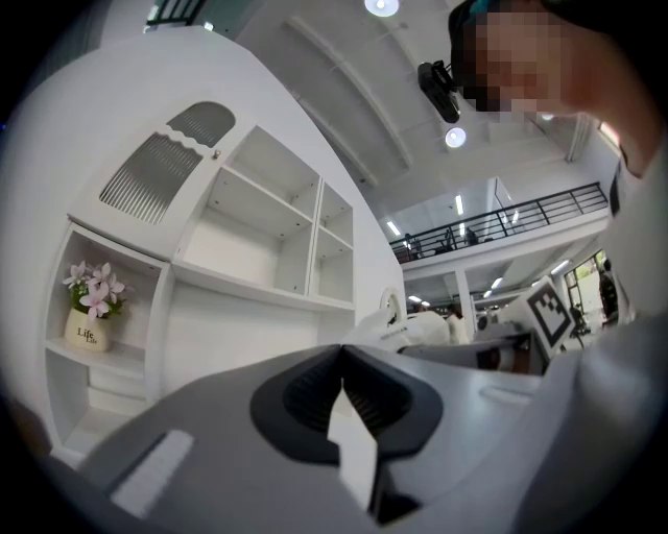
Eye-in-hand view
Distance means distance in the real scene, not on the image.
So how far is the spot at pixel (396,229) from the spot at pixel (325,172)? 5.34 meters
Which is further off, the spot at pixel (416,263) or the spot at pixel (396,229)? the spot at pixel (396,229)
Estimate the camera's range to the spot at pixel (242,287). 0.41 meters
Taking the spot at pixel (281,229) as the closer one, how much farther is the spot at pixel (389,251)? 1.42 meters
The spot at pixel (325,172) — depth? 1.27 meters
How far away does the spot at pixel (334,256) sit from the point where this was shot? 0.91 meters
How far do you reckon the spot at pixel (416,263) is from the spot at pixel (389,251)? 2.09 meters
